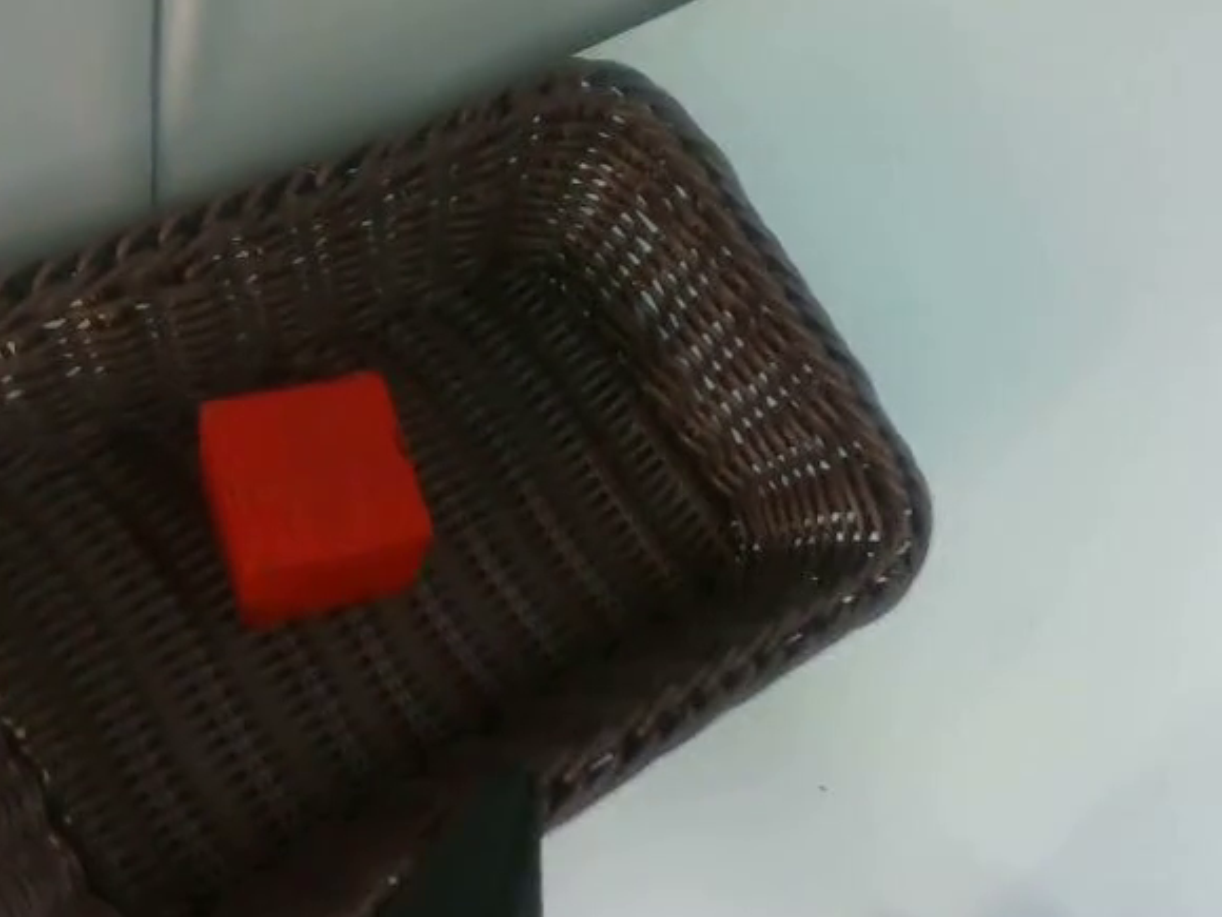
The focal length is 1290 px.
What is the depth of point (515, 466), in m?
0.41
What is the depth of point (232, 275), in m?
0.36
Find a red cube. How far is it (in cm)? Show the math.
Location: (310, 492)
Edge pixels: (215, 521), (411, 468)
Apparent size = √((411 - 215)² + (521 - 468)²) = 203 px
True size ≈ 5.1 cm
Distance = focal length · true size / apparent size = 1290 · 5.1 / 203 = 32.4 cm
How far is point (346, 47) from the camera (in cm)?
42.6
